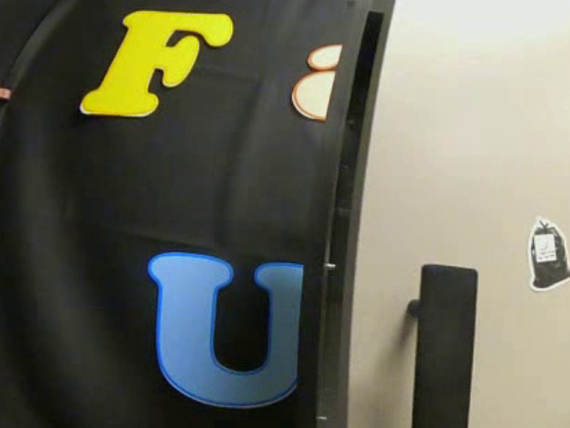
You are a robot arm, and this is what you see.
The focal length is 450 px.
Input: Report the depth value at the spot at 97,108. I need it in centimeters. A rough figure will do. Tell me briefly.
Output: Looking through the camera, the spot at 97,108 is about 88 centimeters away.
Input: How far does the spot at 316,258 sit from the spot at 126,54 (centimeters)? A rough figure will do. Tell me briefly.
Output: The real-world distance between the spot at 126,54 and the spot at 316,258 is approximately 84 centimeters.
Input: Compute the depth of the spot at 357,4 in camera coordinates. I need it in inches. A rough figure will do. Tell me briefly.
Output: The distance between the lens and the spot at 357,4 is 16 inches.
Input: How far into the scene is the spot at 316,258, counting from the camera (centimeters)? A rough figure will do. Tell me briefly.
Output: The spot at 316,258 sits 34 centimeters from the camera.
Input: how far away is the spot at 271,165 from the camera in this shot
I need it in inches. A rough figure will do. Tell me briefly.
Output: Relative to the camera, the spot at 271,165 sits at a depth of 34 inches.
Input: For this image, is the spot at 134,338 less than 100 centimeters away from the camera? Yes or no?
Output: Yes.
